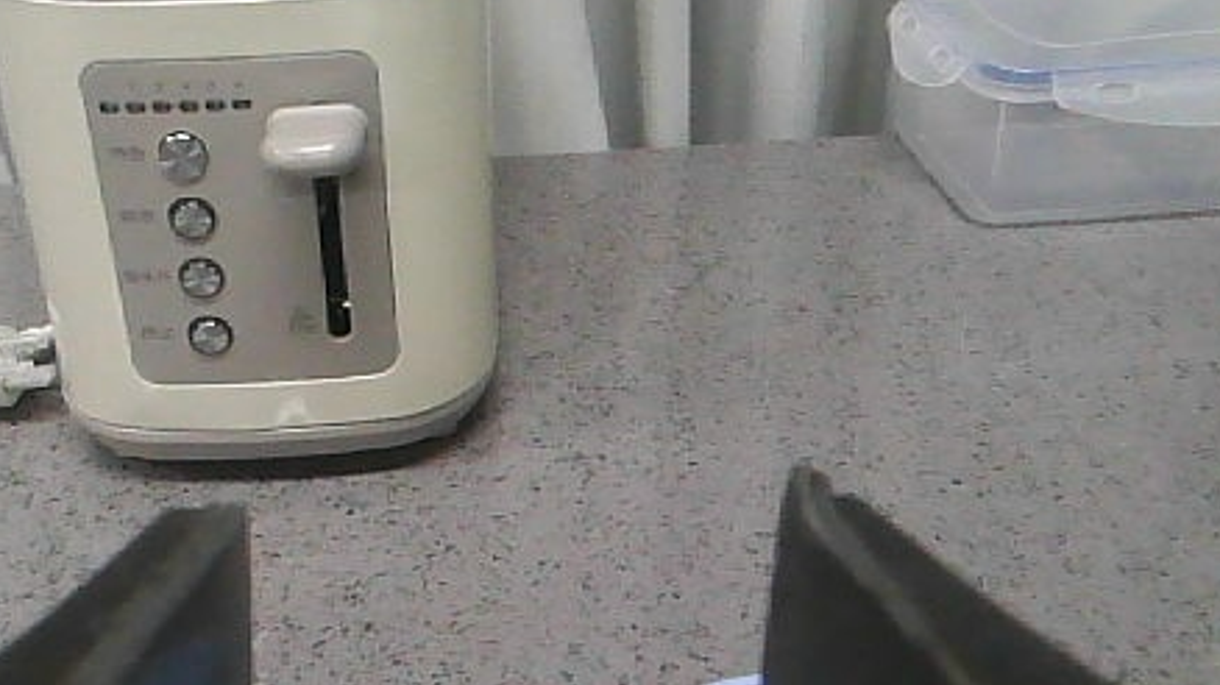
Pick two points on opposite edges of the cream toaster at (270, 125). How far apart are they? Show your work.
Real size ≈ 14.1 cm
Opposite edges: (9, 134), (485, 119)
Apparent size = sqrt((485 - 9)^2 + (134 - 119)^2) = 476 px
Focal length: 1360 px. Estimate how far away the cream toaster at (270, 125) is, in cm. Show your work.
Distance from the camera = focal length * real size / apparent size = 1360 * 14.1 / 476 = 40.3 cm
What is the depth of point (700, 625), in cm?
39.9
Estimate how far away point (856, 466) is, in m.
0.461
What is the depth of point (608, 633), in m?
0.398
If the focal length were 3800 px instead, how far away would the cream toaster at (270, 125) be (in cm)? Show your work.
Distance from the camera = focal length * real size / apparent size = 3800 * 14.1 / 476 = 112.6 cm
